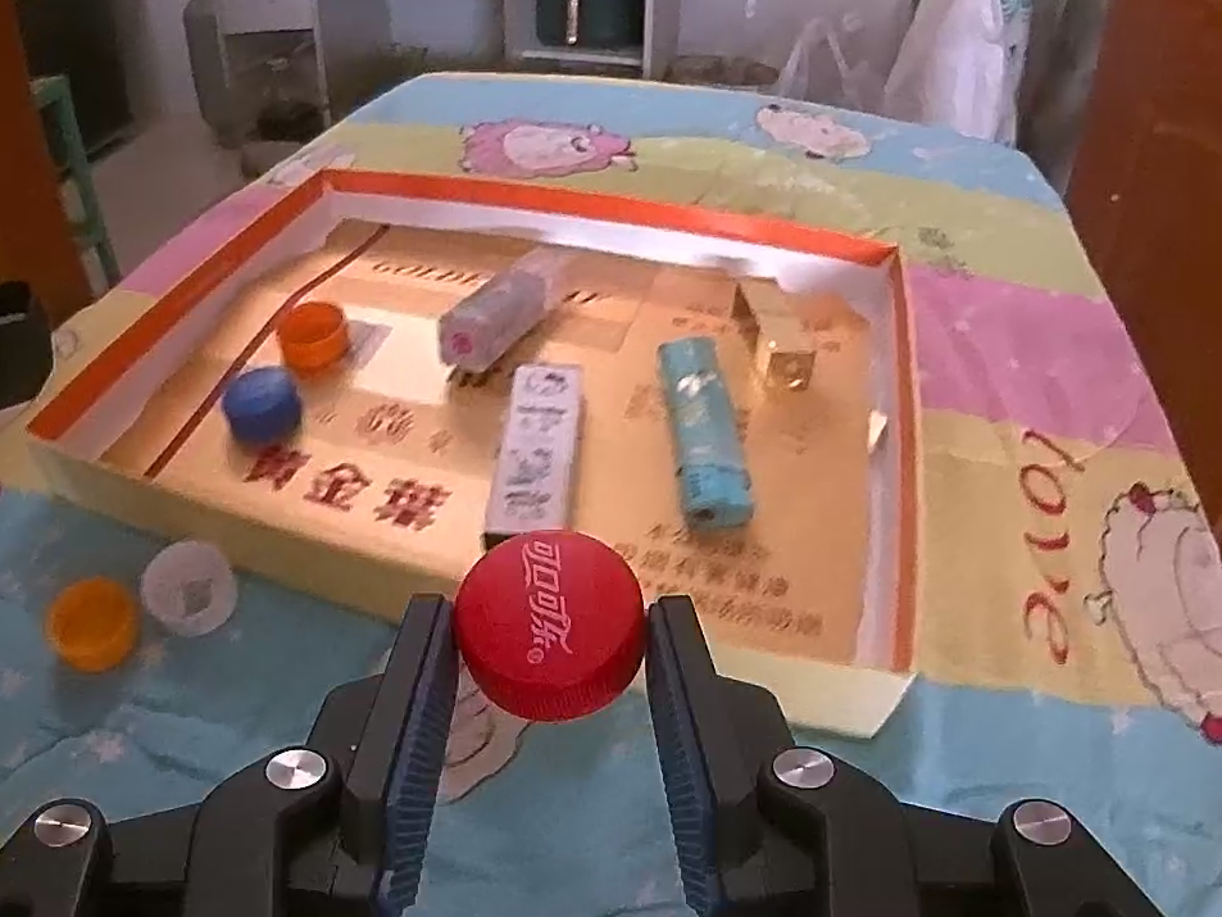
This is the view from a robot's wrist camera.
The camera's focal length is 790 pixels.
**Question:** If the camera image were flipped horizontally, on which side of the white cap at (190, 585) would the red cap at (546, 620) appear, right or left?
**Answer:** left

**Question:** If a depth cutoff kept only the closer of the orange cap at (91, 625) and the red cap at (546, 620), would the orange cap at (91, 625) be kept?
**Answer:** no

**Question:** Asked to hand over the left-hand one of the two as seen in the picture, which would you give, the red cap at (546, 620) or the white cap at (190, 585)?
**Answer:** the white cap

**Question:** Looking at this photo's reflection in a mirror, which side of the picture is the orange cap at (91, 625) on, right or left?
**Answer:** right

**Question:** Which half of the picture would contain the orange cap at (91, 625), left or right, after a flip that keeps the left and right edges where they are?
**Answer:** left

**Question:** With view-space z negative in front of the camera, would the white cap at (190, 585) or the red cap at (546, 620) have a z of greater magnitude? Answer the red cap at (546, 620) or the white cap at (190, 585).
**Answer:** the white cap

